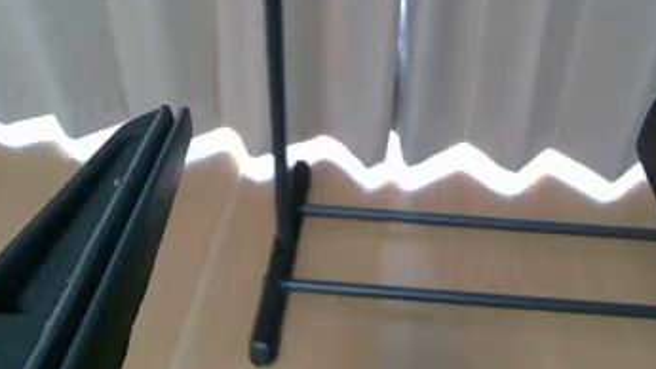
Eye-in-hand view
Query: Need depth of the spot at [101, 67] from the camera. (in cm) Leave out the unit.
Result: 114.3
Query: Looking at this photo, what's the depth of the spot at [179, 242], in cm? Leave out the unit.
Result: 103.8
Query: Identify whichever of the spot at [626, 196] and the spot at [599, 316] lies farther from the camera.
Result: spot at [626, 196]
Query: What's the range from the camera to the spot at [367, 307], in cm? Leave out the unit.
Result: 93.4
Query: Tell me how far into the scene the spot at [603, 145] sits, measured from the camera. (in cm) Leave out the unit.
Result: 105.9
